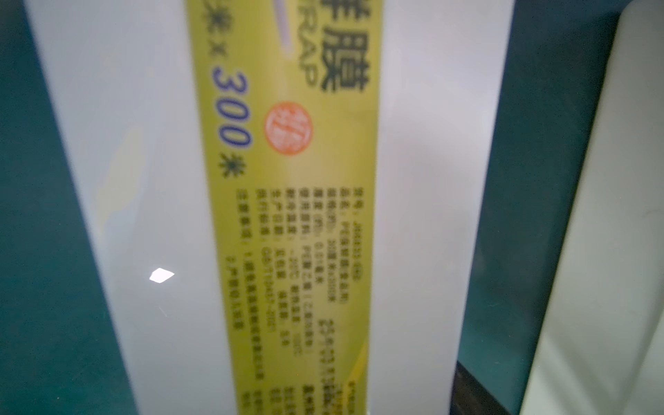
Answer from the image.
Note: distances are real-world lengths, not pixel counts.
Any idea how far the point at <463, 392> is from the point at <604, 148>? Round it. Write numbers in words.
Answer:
Sixteen centimetres
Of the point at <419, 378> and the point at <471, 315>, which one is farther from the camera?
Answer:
The point at <471, 315>
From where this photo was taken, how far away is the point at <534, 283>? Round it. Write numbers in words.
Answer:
Seventeen centimetres
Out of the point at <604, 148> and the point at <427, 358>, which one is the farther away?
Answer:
The point at <604, 148>
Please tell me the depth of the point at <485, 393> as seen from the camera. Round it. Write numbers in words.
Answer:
Seven centimetres
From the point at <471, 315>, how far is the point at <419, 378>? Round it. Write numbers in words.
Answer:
Thirteen centimetres
